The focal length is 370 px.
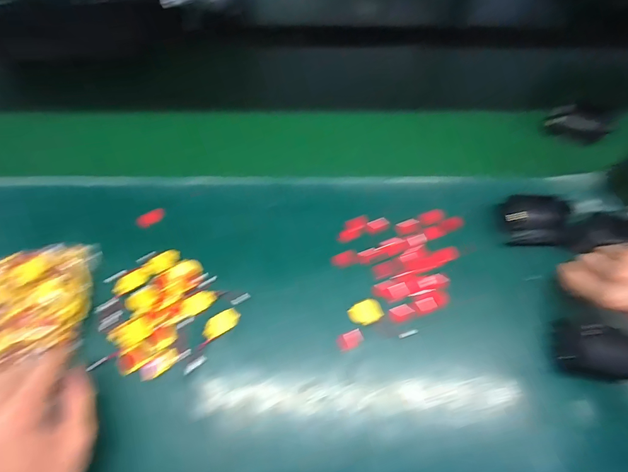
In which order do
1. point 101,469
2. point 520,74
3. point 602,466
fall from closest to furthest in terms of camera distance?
point 101,469, point 602,466, point 520,74

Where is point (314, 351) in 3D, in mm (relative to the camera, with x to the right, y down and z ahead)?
(0, 112, 362)

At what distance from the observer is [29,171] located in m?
0.595

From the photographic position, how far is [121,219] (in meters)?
0.431

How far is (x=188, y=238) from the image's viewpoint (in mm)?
408

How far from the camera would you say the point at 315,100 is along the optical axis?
2.804 feet

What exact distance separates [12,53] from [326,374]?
0.722m

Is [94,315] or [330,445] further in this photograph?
[94,315]

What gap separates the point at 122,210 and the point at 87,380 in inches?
7.61

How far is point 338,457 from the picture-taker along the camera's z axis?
32.5 centimetres

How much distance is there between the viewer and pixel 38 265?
1.199ft

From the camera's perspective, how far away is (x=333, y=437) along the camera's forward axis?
33.1cm

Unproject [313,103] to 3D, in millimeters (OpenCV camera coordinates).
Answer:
(-2, -306, 858)

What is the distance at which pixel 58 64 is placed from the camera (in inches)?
26.03

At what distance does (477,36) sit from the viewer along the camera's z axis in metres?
0.635

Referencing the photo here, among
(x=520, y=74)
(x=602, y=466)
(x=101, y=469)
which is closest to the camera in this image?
(x=101, y=469)

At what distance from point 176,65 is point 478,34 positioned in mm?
578

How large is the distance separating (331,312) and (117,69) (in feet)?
2.165

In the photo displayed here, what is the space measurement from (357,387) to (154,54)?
2.393 feet

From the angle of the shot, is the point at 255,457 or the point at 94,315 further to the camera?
the point at 94,315

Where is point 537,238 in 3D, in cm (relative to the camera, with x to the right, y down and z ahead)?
(24.6, 0.2, 40.9)

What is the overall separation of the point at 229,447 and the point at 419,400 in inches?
6.99

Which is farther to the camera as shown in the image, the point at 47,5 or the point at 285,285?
the point at 47,5
